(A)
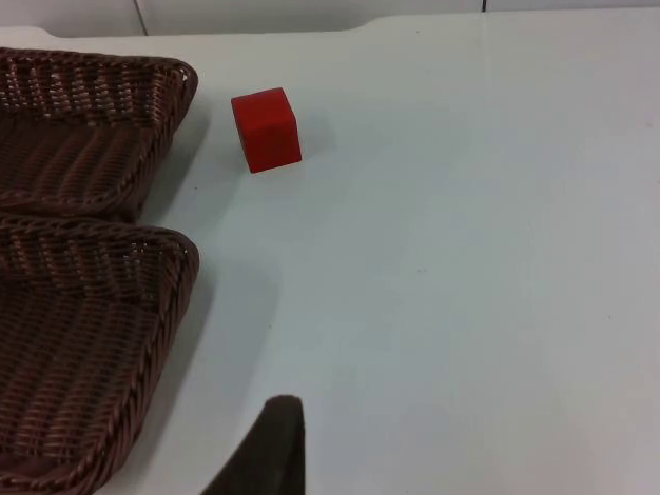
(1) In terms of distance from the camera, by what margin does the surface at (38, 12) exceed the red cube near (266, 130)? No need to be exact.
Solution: 0.22 meters.
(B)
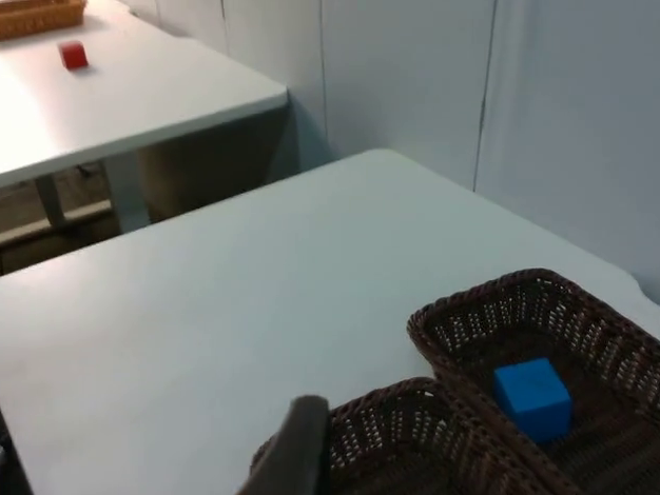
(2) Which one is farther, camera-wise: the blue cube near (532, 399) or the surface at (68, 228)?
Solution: The surface at (68, 228).
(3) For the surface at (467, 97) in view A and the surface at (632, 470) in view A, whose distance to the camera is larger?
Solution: The surface at (467, 97) in view A.
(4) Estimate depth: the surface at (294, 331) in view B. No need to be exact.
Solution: 0.73 meters.
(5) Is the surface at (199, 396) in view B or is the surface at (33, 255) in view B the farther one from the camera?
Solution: The surface at (33, 255) in view B.
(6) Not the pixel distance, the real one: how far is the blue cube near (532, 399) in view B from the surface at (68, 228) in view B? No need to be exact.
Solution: 1.94 meters.
